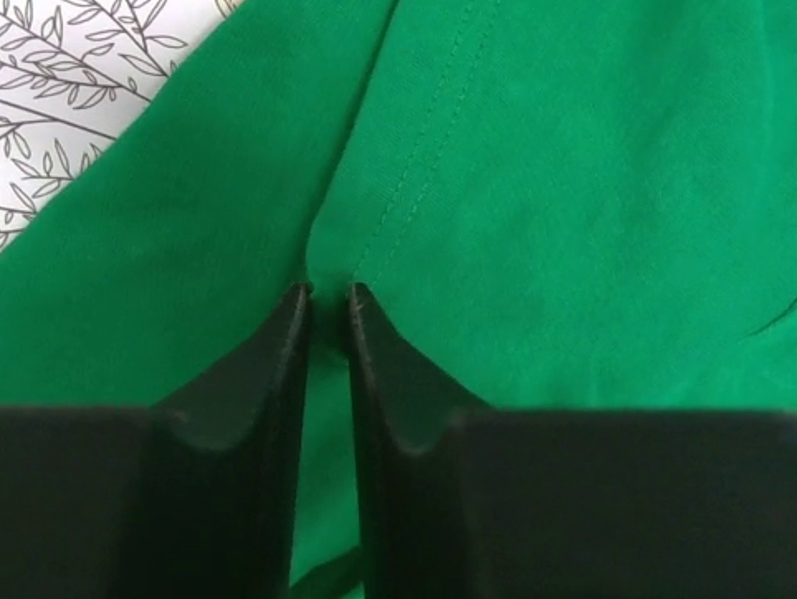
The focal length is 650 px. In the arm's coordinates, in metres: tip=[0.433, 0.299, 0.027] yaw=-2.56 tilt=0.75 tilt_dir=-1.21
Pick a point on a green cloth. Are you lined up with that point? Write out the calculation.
Green cloth: at (539, 98)
Spot straight below the gripper: (326, 297)
Error right in the image ≈ 0.050 m
Error up in the image ≈ 0.046 m
Image right, in the arm's axes = (cos(yaw), sin(yaw)) = (cos(-2.56), sin(-2.56)) = (-0.836, -0.549)
Image up, in the arm's axes = (-sin(yaw), cos(yaw)) = (0.549, -0.836)
Move = error right * image right + error up * image up = 0.050 * (-0.836, -0.549) + 0.046 * (0.549, -0.836) = (-0.017, -0.066) m
New position = tip + move = (0.433, 0.299) + (-0.017, -0.066) = (0.416, 0.233) m
Distance to move = sqrt((-0.017)^2 + (-0.066)^2) = 0.068 m
Lined up (within 0.02 m)? 0.068 >= 0.02, so no
